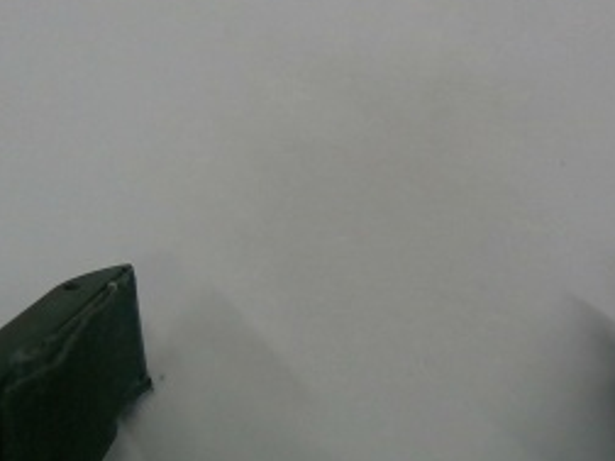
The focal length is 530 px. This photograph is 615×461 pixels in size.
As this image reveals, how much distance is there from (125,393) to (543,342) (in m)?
0.09

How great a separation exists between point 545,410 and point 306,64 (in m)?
0.10

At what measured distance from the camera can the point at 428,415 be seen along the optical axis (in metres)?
0.11

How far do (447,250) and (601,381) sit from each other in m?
0.04

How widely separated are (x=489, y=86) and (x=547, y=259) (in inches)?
1.93

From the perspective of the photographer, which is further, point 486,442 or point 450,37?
point 450,37

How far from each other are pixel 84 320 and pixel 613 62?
0.468 feet

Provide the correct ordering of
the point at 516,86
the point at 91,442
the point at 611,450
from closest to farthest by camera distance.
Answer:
the point at 91,442 → the point at 611,450 → the point at 516,86

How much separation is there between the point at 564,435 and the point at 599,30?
10.9 cm

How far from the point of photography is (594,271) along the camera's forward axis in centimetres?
11.8

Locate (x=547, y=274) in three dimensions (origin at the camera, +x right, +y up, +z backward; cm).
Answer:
(5.6, -1.0, -12.0)

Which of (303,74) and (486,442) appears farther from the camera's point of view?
(303,74)

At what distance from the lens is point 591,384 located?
10.8cm

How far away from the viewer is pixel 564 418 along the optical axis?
0.345ft

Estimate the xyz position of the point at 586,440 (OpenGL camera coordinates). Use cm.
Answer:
(5.7, -4.3, -10.3)

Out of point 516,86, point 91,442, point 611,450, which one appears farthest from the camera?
point 516,86

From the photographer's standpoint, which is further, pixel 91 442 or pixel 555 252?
pixel 555 252

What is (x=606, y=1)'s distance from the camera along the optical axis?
0.477 feet

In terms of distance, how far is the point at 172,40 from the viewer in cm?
15.0

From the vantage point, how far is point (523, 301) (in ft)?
0.38

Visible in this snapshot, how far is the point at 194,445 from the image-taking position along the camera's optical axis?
0.11 metres

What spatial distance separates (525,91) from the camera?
137 millimetres

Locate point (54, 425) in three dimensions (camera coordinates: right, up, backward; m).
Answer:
(-0.032, -0.025, -0.069)
